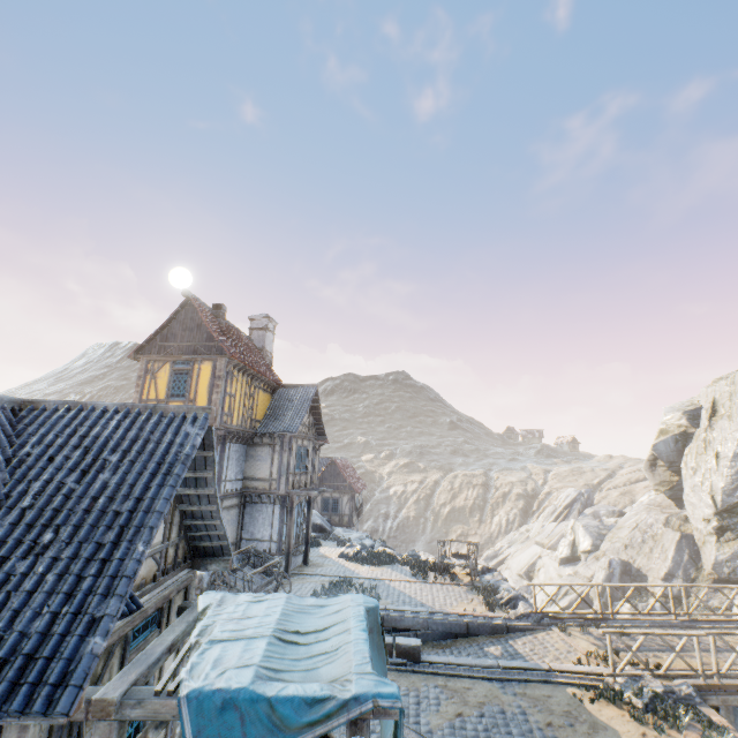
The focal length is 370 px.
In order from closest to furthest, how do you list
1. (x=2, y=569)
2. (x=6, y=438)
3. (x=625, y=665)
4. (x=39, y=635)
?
(x=39, y=635)
(x=2, y=569)
(x=6, y=438)
(x=625, y=665)

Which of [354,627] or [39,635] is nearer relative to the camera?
[39,635]

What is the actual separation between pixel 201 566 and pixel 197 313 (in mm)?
12343

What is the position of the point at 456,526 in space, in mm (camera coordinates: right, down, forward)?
(13493, 24394, 57188)

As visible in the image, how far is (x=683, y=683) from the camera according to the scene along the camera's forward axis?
9734mm

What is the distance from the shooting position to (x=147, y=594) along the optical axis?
237 inches

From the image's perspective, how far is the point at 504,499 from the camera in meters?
61.1

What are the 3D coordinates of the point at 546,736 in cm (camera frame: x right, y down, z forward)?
(385, 799, 802)

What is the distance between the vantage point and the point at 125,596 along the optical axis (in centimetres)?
399

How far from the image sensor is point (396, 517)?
198 ft

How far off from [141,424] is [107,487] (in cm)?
114

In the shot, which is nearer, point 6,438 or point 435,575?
point 6,438

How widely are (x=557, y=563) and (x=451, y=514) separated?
902 inches

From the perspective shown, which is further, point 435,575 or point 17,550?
point 435,575

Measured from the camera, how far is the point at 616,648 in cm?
1184

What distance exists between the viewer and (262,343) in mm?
23688

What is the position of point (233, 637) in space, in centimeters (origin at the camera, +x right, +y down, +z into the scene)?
(-194, 384, 529)

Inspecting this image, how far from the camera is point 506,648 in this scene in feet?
41.0

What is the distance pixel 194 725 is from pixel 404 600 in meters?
13.6

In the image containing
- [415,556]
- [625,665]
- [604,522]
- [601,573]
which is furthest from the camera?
[604,522]

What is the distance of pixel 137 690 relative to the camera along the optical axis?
13.8 ft

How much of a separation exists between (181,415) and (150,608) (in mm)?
2926

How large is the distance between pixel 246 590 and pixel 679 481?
3651cm
